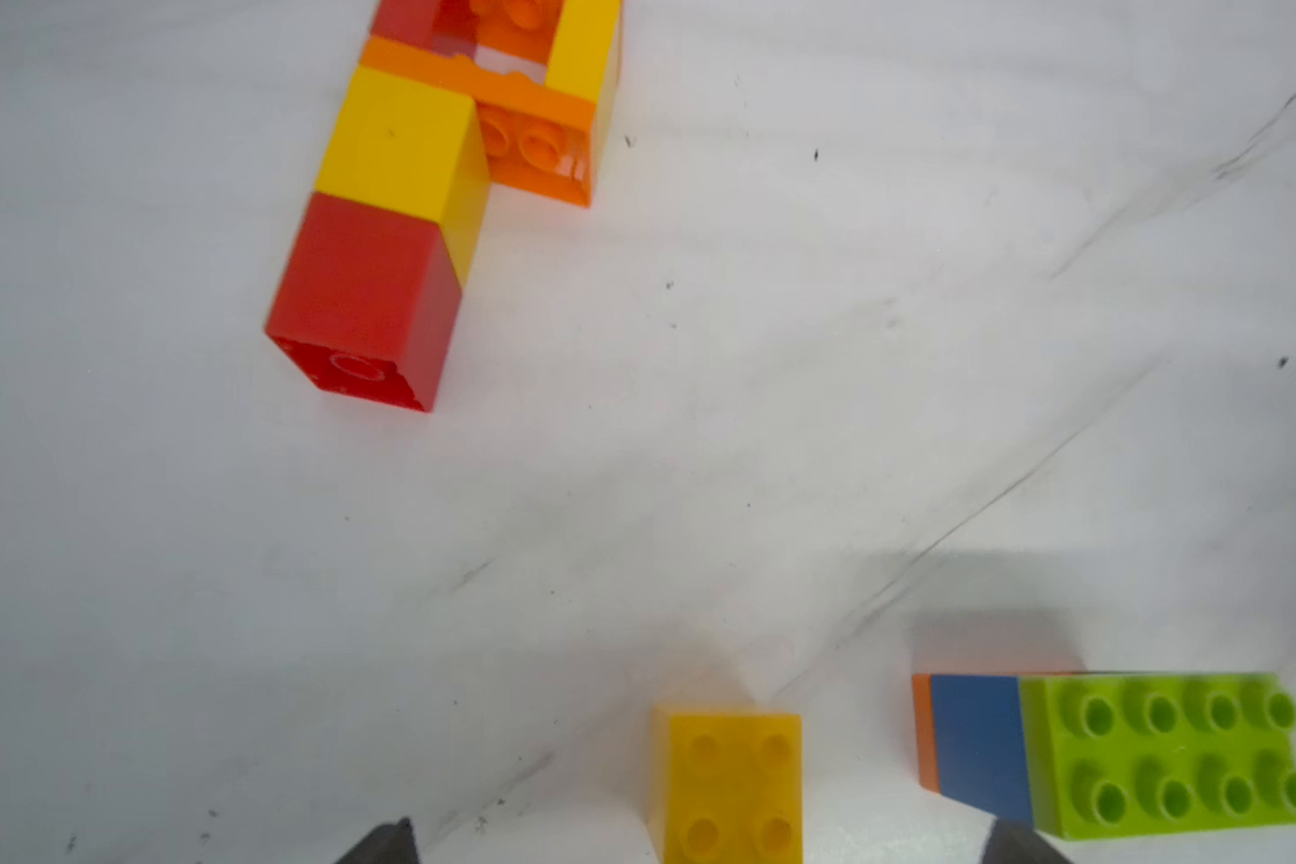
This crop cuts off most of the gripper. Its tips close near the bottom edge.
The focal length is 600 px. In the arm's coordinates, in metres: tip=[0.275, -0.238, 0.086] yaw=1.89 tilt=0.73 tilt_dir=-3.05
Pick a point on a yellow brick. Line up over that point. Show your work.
Yellow brick: at (724, 754)
Where the gripper would land: (670, 813)
Error right in the image ≈ 0.012 m
Error up in the image ≈ 0.011 m
Image right, in the arm's axes = (cos(yaw), sin(yaw)) = (cos(1.89), sin(1.89)) = (-0.314, 0.949)
Image up, in the arm's axes = (-sin(yaw), cos(yaw)) = (-0.949, -0.314)
Move = error right × image right + error up × image up = 0.012 × (-0.314, 0.949) + 0.011 × (-0.949, -0.314) = (-0.014, 0.008) m
New position = tip + move = (0.275, -0.238) + (-0.014, 0.008) = (0.261, -0.230) m
Distance to move = √((-0.014)² + 0.008²) = 0.016 m
Lined up to begin with (within 0.02 m)? 0.016 < 0.02, so yes
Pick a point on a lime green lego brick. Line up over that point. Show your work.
Lime green lego brick: at (1153, 754)
Where the gripper would land: (670, 813)
Error right in the image ≈ 0.106 m
Error up in the image ≈ 0.010 m
Image right, in the arm's axes = (cos(yaw), sin(yaw)) = (cos(1.89), sin(1.89)) = (-0.314, 0.949)
Image up, in the arm's axes = (-sin(yaw), cos(yaw)) = (-0.949, -0.314)
Move = error right × image right + error up × image up = 0.106 × (-0.314, 0.949) + 0.010 × (-0.949, -0.314) = (-0.043, 0.097) m
New position = tip + move = (0.275, -0.238) + (-0.043, 0.097) = (0.232, -0.141) m
Distance to move = √((-0.043)² + 0.097²) = 0.106 m
Lined up to begin with (within 0.02 m)? 0.106 ≥ 0.02, so no
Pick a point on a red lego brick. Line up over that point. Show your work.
Red lego brick: at (367, 300)
Where the gripper would land: (670, 813)
Error right in the image ≈ -0.075 m
Error up in the image ≈ 0.112 m
Image right, in the arm's axes = (cos(yaw), sin(yaw)) = (cos(1.89), sin(1.89)) = (-0.314, 0.949)
Image up, in the arm's axes = (-sin(yaw), cos(yaw)) = (-0.949, -0.314)
Move = error right × image right + error up × image up = -0.075 × (-0.314, 0.949) + 0.112 × (-0.949, -0.314) = (-0.083, -0.106) m
New position = tip + move = (0.275, -0.238) + (-0.083, -0.106) = (0.192, -0.344) m
Distance to move = √((-0.083)² + (-0.106)²) = 0.135 m
Lined up to begin with (within 0.02 m)? 0.135 ≥ 0.02, so no
